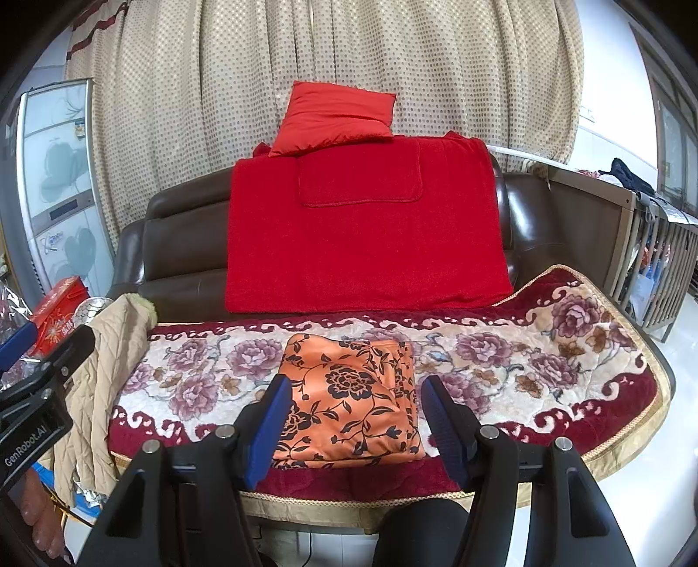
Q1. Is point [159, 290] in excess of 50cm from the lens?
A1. Yes

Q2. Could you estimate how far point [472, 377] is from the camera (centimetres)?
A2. 45

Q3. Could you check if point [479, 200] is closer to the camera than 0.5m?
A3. No

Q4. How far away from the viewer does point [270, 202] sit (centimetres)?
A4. 74

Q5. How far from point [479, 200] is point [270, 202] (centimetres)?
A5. 63

